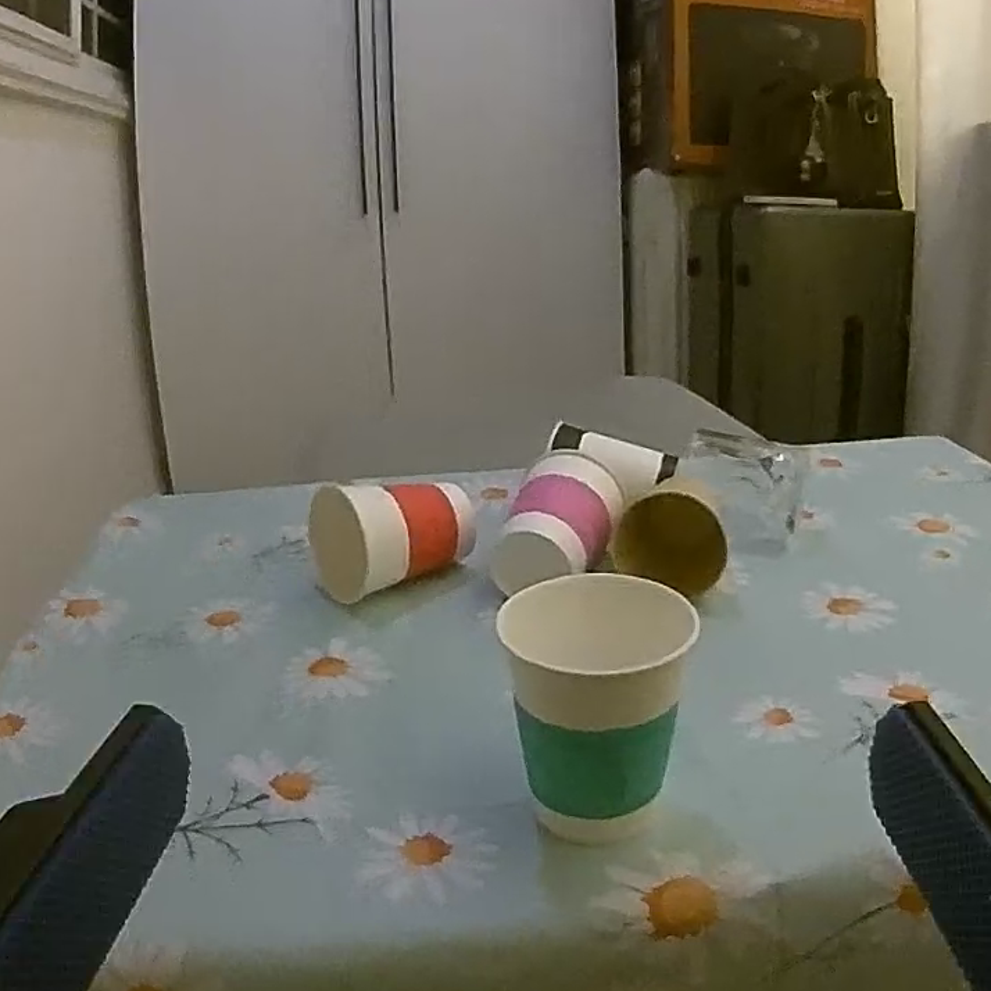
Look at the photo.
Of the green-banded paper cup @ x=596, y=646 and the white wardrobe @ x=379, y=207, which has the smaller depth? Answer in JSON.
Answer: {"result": "green-banded paper cup"}
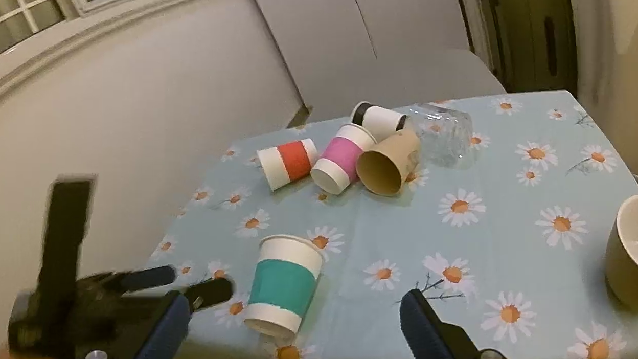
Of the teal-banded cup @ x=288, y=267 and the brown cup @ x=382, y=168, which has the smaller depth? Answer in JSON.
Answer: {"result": "teal-banded cup"}
